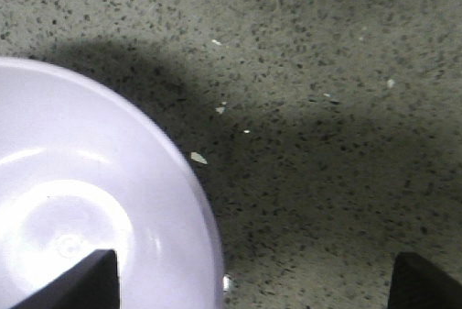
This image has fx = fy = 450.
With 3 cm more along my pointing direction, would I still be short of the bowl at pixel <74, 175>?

Yes

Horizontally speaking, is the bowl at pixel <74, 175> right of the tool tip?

No

